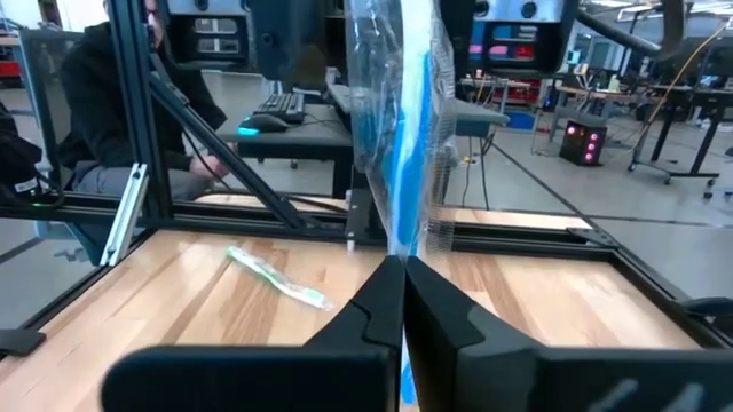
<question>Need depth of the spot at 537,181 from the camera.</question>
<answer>Looking through the camera, the spot at 537,181 is about 365.5 centimeters away.</answer>
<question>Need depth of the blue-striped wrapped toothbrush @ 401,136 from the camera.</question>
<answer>Looking through the camera, the blue-striped wrapped toothbrush @ 401,136 is about 11.9 centimeters away.</answer>
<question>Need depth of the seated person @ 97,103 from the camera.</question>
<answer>Looking through the camera, the seated person @ 97,103 is about 109.7 centimeters away.</answer>
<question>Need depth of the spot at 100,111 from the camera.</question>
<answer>Looking through the camera, the spot at 100,111 is about 110.0 centimeters away.</answer>
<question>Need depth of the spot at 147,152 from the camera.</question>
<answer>Looking through the camera, the spot at 147,152 is about 53.7 centimeters away.</answer>
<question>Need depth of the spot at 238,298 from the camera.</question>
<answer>Looking through the camera, the spot at 238,298 is about 44.8 centimeters away.</answer>
